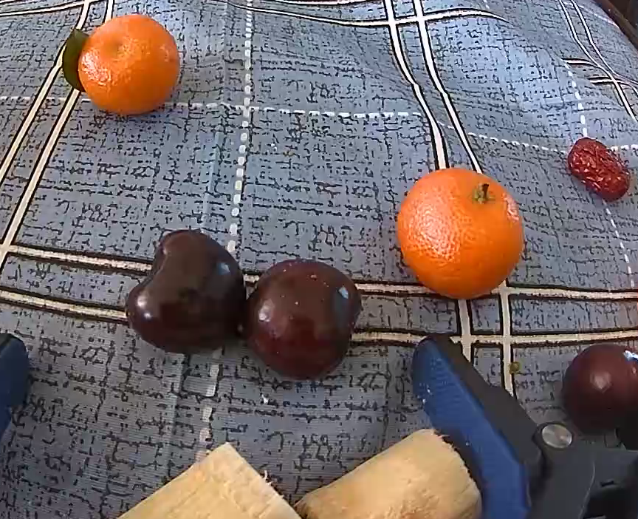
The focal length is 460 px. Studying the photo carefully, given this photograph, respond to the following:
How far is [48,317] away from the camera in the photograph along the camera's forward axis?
10.8 centimetres

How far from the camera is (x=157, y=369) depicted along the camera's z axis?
0.355 ft

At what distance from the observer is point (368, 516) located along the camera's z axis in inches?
3.08

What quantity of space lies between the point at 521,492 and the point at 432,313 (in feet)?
0.23

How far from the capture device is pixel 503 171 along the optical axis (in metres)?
0.17

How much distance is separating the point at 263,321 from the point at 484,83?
0.518 feet

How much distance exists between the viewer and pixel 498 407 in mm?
85

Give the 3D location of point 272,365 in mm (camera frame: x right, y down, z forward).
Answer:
(-10, 25, 104)

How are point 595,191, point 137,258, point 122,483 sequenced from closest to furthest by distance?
point 122,483 < point 137,258 < point 595,191

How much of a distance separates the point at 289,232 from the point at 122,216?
0.05 meters

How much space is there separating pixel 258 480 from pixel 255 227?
76 mm

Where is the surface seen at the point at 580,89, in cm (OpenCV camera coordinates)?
(12.7, -7.2, 17.7)

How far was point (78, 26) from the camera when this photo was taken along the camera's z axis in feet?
0.56

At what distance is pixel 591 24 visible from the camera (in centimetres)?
25.4

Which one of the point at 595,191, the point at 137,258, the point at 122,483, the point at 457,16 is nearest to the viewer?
the point at 122,483

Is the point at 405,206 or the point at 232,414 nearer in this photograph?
the point at 232,414

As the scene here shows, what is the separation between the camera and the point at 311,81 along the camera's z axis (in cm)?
16.6

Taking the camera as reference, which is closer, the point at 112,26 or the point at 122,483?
the point at 122,483

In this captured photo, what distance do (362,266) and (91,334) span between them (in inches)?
3.11

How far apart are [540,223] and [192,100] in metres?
0.14

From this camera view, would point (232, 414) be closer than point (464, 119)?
Yes

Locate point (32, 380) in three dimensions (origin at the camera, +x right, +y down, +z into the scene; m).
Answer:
(-0.072, 0.034, 0.099)

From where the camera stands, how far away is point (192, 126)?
15.2 cm
